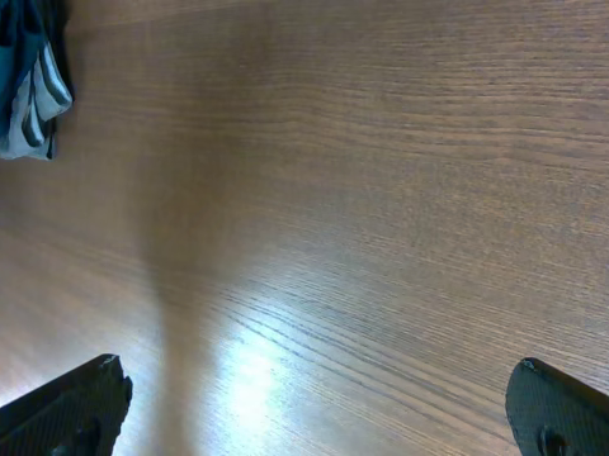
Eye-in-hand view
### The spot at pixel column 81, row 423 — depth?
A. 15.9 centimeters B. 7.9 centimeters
B. 7.9 centimeters

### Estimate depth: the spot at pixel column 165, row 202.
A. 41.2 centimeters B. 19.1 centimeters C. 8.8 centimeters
A. 41.2 centimeters

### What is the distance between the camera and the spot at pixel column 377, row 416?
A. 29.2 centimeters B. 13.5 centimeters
A. 29.2 centimeters

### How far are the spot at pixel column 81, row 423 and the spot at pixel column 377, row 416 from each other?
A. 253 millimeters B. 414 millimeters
A. 253 millimeters

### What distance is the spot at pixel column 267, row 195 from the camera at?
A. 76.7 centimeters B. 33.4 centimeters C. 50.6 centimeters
B. 33.4 centimeters

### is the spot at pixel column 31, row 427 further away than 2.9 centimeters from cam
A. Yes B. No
A. Yes

